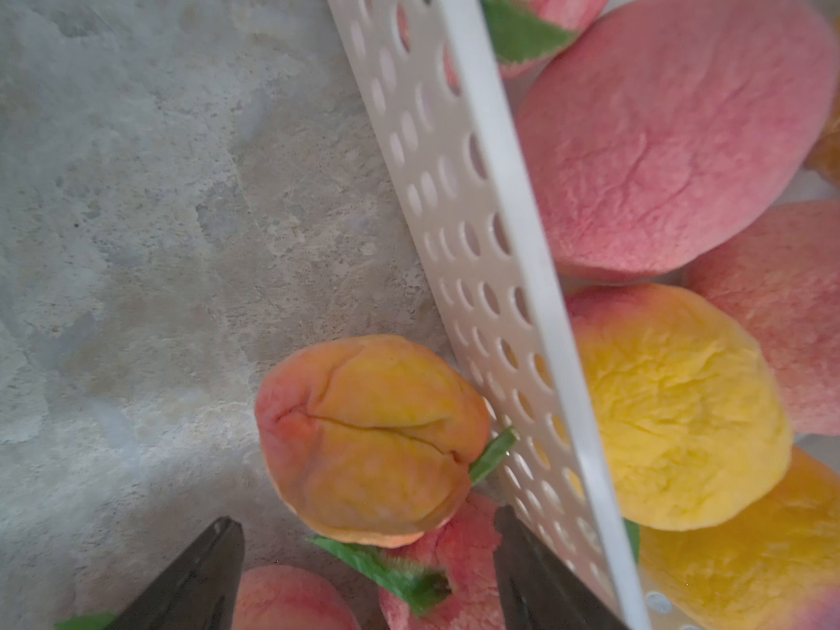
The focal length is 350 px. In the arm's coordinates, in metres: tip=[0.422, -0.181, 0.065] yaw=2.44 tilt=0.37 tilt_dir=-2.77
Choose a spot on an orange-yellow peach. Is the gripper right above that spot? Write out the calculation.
Orange-yellow peach: pixel (372, 421)
Going straight down, the gripper lands at: (373, 526)
Error right in the picture ~ -0.001 m
Error up in the picture ~ 0.027 m
Picture right, in the arm's axes = (cos(yaw), sin(yaw)) = (cos(2.44), sin(2.44)) = (-0.764, 0.645)
Picture up, in the arm's axes = (-sin(yaw), cos(yaw)) = (-0.645, -0.764)
Move = error right * picture right + error up * picture up = -0.001 * (-0.764, 0.645) + 0.027 * (-0.645, -0.764) = (-0.017, -0.021) m
Target = tip + move = (0.422, -0.181) + (-0.017, -0.021) = (0.405, -0.202) m
Distance to move = sqrt((-0.017)**2 + (-0.021)**2) = 0.027 m
Lined up (within 0.02 m)? 0.027 >= 0.02, so no
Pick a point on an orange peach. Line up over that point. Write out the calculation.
Orange peach: pixel (285, 598)
Going straight down, the gripper lands at: (373, 526)
Error right in the picture ~ -0.026 m
Error up in the picture ~ -0.035 m
Picture right, in the arm's axes = (cos(yaw), sin(yaw)) = (cos(2.44), sin(2.44)) = (-0.764, 0.645)
Picture up, in the arm's axes = (-sin(yaw), cos(yaw)) = (-0.645, -0.764)
Move = error right * picture right + error up * picture up = -0.026 * (-0.764, 0.645) + (-0.035) * (-0.645, -0.764) = (0.042, 0.010) m
Target = tip + move = (0.422, -0.181) + (0.042, 0.010) = (0.464, -0.171) m
Distance to move = sqrt(0.042**2 + 0.010**2) = 0.043 m
Already lined up (within 0.02 m)? 0.043 >= 0.02, so no
